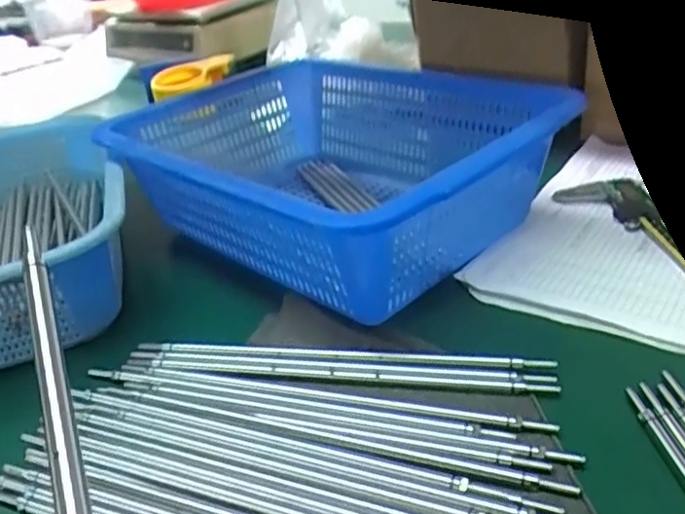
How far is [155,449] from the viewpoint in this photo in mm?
361

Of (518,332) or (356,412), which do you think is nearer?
(356,412)

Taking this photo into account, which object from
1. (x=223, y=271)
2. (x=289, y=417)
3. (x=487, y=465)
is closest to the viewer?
(x=487, y=465)

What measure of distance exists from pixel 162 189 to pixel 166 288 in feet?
0.416

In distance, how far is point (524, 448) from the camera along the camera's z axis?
1.106 feet

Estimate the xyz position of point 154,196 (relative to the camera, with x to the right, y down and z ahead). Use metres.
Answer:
(-0.165, -0.053, 0.559)

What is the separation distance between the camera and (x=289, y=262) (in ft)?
1.522

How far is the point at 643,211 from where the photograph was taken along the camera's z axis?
50.9 centimetres

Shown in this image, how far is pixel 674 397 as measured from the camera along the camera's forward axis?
0.352m

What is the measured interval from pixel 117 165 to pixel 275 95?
0.737ft

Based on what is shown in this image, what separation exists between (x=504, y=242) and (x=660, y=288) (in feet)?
0.393

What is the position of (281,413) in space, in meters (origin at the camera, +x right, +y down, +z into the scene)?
(-0.036, 0.093, 0.379)

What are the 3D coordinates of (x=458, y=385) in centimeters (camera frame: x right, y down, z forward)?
(6.9, 7.7, 38.2)

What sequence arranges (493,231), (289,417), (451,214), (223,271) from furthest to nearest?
(223,271)
(493,231)
(451,214)
(289,417)

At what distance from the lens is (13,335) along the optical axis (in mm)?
435

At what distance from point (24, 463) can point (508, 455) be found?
0.872ft

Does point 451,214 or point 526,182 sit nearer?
point 451,214

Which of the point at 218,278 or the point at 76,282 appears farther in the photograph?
the point at 218,278

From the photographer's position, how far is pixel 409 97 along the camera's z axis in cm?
59.9

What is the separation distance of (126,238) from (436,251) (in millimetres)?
318

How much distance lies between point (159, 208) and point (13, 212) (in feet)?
0.666

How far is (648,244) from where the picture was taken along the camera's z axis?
0.484 m

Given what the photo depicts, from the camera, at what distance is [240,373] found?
1.375ft
